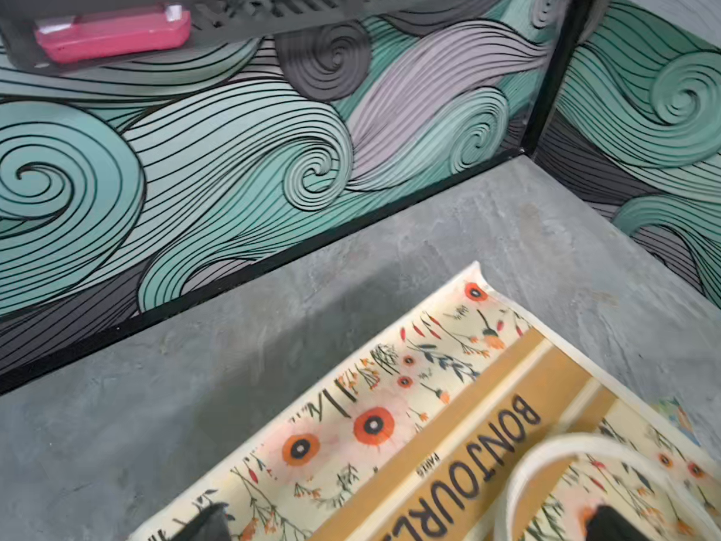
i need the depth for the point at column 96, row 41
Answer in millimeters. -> Approx. 232 millimeters.
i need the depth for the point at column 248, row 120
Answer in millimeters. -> Approx. 478 millimeters.
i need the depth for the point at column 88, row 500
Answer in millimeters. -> Approx. 402 millimeters.
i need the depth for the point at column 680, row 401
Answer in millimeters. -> Approx. 457 millimeters.
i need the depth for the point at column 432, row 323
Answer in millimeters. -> Approx. 365 millimeters.
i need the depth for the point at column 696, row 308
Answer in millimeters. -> Approx. 549 millimeters.
